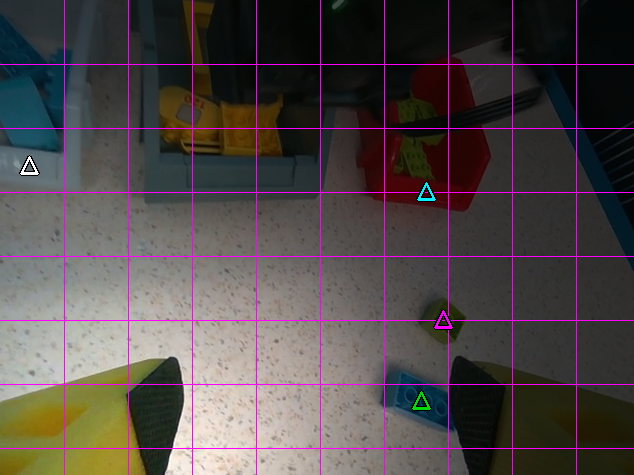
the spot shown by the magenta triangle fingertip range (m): 0.329
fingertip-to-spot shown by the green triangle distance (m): 0.299
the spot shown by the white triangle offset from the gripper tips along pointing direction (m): 0.211
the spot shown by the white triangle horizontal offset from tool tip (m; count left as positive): +0.210
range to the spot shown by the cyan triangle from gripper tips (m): 0.366
